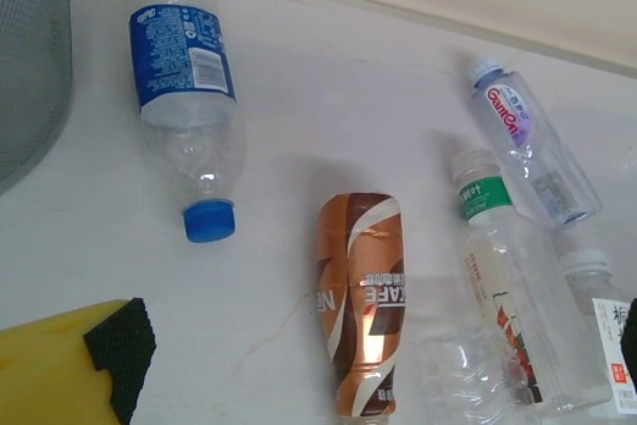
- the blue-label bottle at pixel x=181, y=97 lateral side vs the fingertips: Left
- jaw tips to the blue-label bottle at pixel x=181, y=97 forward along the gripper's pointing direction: 22.8 cm
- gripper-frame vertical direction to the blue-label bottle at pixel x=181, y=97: Down
